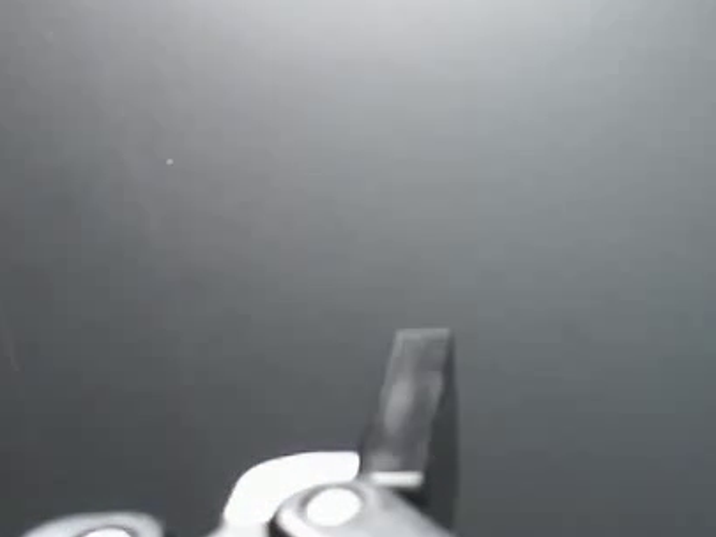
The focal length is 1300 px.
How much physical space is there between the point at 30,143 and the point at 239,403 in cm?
12.4

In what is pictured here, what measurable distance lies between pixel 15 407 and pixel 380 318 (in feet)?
0.405

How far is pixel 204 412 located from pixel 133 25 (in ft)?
0.479

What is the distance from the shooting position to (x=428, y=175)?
44.2cm

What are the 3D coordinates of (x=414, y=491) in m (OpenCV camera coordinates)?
(0.006, 0.021, 0.126)

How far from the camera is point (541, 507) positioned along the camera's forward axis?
400 millimetres

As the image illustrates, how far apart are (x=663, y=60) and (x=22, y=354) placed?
237 millimetres

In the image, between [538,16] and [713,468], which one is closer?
[713,468]

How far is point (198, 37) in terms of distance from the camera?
0.477 m

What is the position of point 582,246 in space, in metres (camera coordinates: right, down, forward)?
(0.074, -0.007, 0.422)

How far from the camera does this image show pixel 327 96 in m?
0.459

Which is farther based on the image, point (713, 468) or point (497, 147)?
point (497, 147)

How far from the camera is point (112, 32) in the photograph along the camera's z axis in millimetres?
485

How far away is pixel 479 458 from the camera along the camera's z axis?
16.11 inches

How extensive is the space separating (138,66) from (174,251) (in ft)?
0.237

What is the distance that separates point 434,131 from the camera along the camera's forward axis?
0.446m

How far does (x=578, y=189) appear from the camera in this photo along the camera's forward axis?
428 millimetres

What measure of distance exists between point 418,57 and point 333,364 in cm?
11.2

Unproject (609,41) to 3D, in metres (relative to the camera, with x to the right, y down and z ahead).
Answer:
(0.087, -0.079, 0.441)

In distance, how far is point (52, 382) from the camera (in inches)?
17.73
